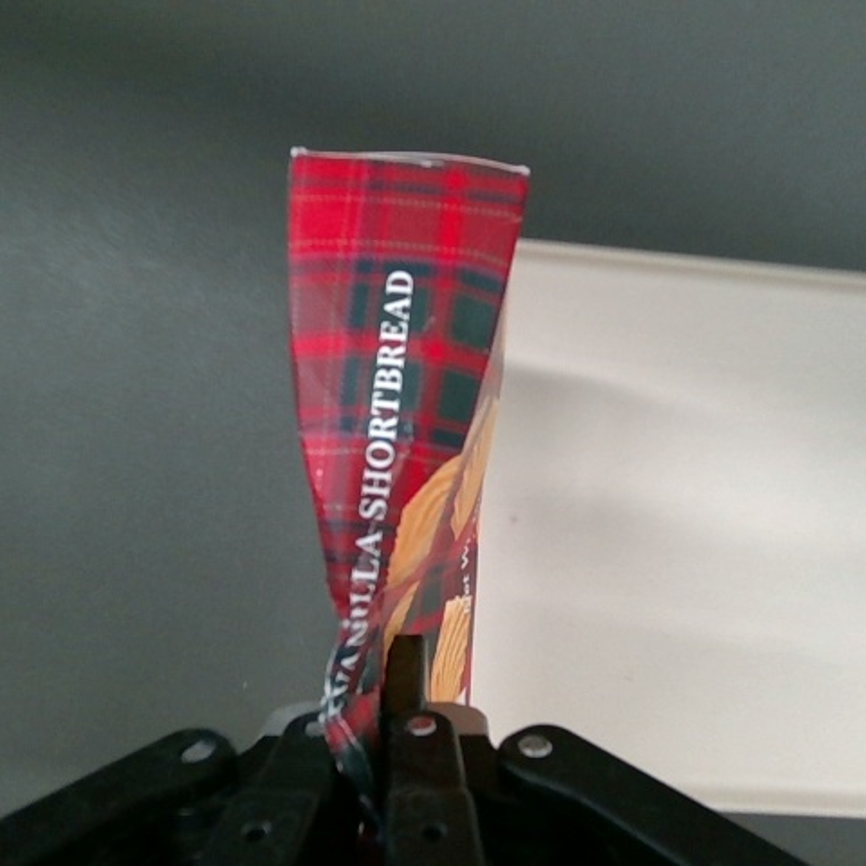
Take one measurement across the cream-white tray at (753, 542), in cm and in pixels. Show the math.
Actual span ≈ 27.2 cm
Opposite edges: (735, 810), (764, 268)
Span in pixels = √((764 - 735)² + (810 - 268)²) = 543 px
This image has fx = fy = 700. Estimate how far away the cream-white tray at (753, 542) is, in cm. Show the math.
Distance from the camera = focal length × actual span / span in pixels = 700 × 27.2 / 543 = 35.1 cm
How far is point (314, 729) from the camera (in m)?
0.12
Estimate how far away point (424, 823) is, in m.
0.09
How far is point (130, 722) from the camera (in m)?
0.34
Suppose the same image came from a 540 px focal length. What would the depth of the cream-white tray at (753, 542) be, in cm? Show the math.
Distance from the camera = focal length × actual span / span in pixels = 540 × 27.2 / 543 = 27.0 cm
